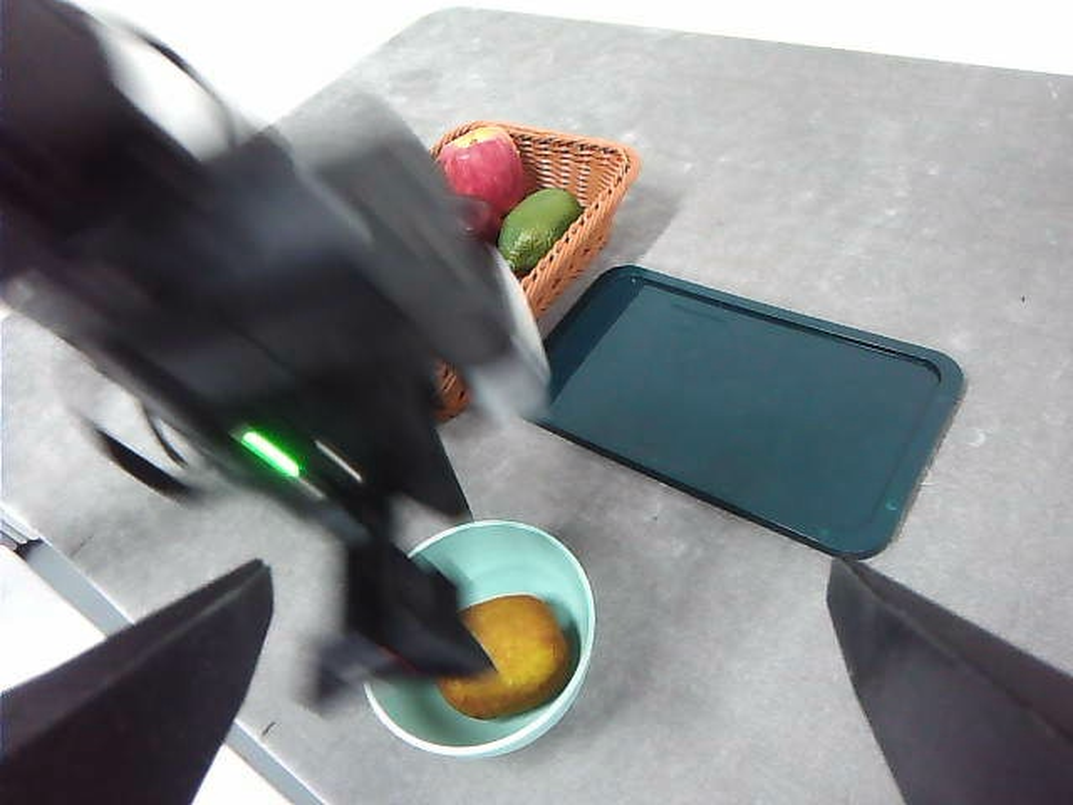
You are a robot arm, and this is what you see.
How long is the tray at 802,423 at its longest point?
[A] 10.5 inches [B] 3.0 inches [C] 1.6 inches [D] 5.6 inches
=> [A]
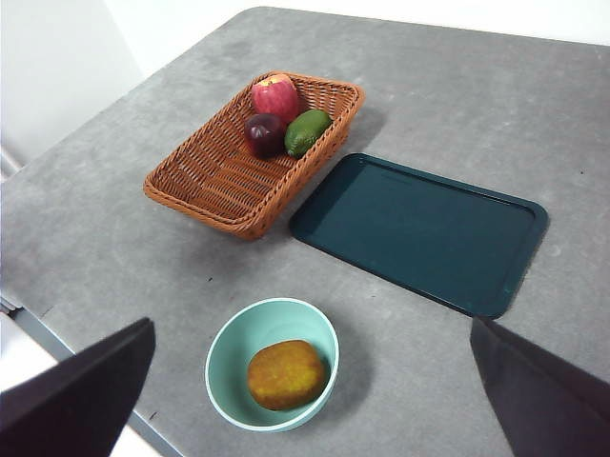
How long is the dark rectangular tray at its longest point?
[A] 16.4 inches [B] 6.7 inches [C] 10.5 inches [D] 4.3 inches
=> [C]
